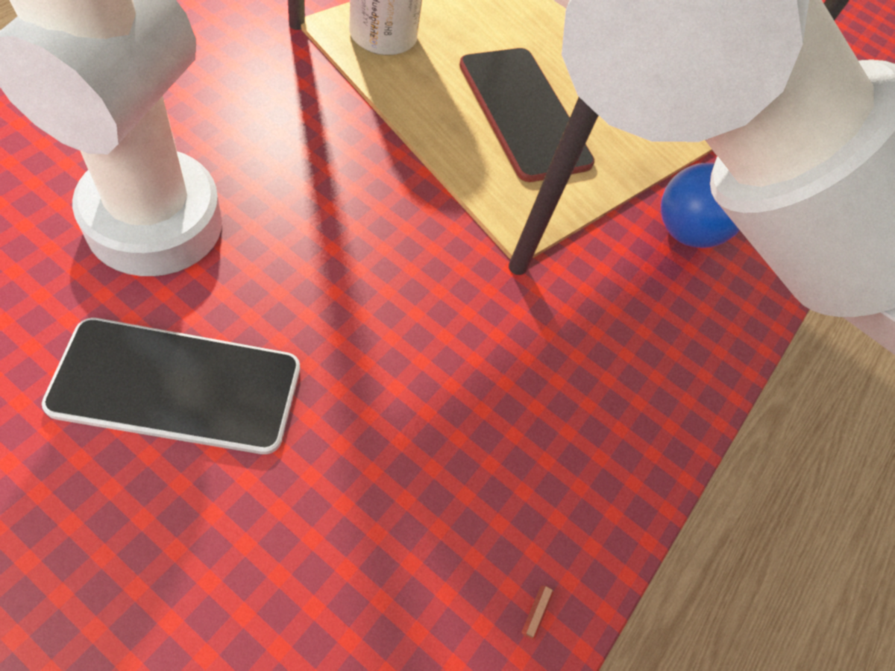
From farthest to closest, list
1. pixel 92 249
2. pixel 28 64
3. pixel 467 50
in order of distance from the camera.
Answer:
1. pixel 467 50
2. pixel 92 249
3. pixel 28 64

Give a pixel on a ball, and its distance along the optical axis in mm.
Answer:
[695, 209], 516 mm

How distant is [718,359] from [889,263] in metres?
0.273

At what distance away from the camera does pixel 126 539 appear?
1.268ft

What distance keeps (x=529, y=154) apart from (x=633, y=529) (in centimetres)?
30.9

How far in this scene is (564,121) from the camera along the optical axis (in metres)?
0.593

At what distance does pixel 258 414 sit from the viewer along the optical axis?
42.6 centimetres

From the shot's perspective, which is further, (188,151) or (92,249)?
(188,151)

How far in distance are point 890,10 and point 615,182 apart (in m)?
0.500

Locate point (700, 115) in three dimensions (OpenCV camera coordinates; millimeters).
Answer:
(82, -72, 221)

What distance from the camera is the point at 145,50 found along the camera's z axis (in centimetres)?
34.9

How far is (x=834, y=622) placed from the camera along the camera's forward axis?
139.4 centimetres

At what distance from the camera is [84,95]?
13.11 inches

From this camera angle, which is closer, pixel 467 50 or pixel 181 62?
pixel 181 62

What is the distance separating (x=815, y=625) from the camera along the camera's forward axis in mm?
1385

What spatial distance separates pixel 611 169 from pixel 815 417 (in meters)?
1.324

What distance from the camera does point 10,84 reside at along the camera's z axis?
0.348 metres

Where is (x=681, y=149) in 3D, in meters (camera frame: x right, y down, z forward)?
(0.211, -0.168, 0.613)
